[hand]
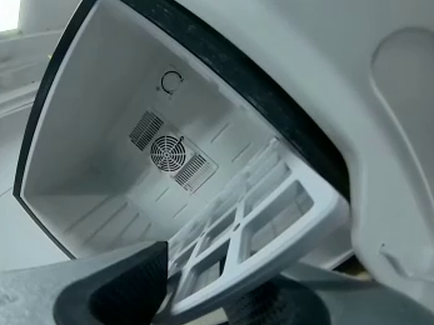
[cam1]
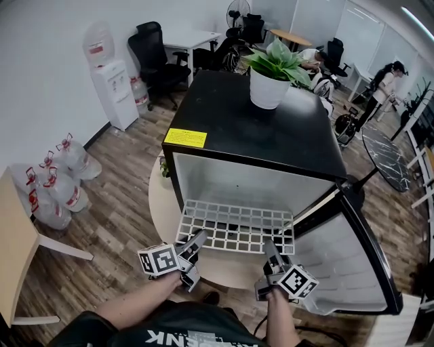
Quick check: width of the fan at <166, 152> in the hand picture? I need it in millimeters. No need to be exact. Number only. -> 81
